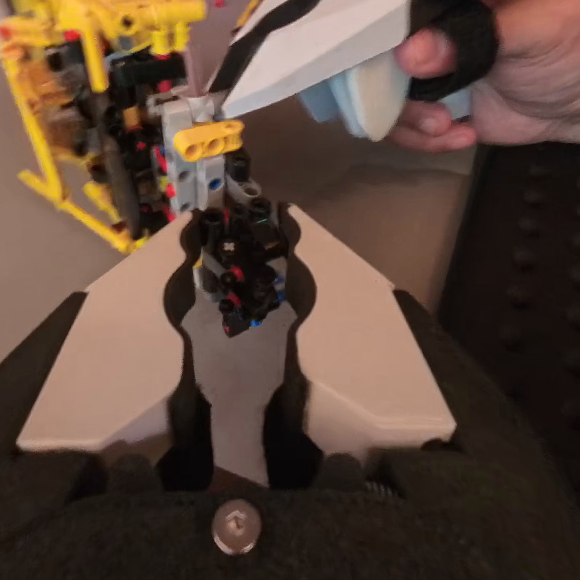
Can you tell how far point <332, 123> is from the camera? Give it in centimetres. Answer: 28.8 centimetres
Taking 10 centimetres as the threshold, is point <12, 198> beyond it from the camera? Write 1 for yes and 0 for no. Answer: 1
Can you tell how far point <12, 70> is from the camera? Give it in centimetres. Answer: 13.7 centimetres
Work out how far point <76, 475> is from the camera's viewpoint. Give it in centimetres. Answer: 5.9 centimetres
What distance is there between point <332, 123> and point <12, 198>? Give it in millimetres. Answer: 225 millimetres
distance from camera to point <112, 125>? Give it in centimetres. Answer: 13.7 centimetres
